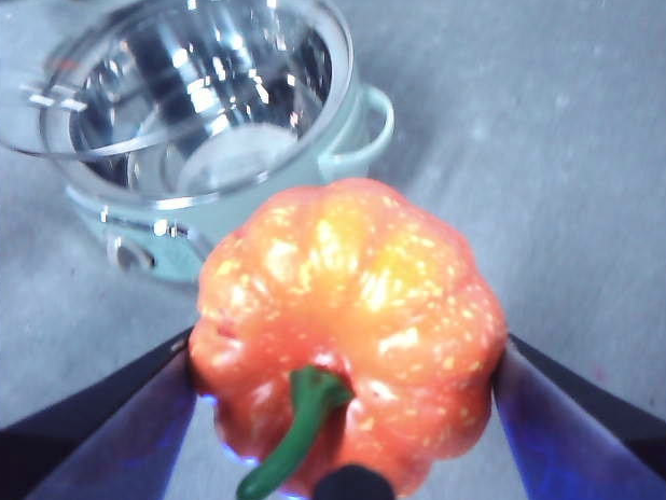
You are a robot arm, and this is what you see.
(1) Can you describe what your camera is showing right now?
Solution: A shiny orange pumpkin with a green stem is held between gripper fingers, with a pale green metal-lined pot behind it on a grey surface.
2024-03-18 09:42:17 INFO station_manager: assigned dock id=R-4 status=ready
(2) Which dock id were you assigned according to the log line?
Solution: R-4
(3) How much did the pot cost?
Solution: I can't tell from the photo.
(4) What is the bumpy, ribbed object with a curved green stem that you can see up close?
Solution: An orange pumpkin
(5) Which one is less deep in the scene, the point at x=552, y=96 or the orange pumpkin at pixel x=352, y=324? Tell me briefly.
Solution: The orange pumpkin at pixel x=352, y=324 is the nearer one.
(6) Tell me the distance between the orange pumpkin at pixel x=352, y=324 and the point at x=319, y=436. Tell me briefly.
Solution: Roughly 25 millimetres in a straight line.
